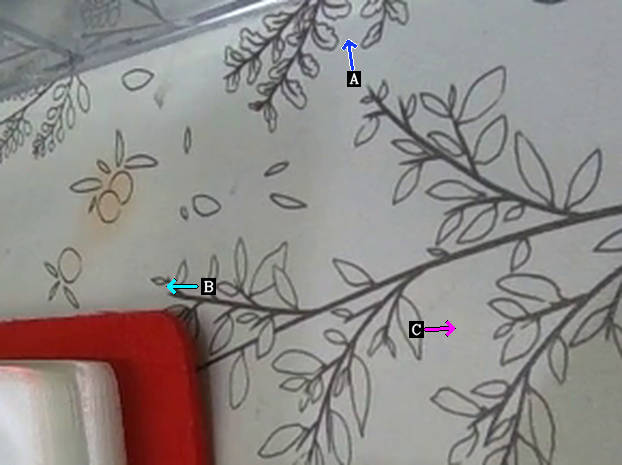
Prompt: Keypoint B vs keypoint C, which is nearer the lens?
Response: Should be keypoint C.

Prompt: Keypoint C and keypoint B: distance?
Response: 0.045 meters or so.

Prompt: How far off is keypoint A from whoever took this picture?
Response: Roughly 0.100 meters.

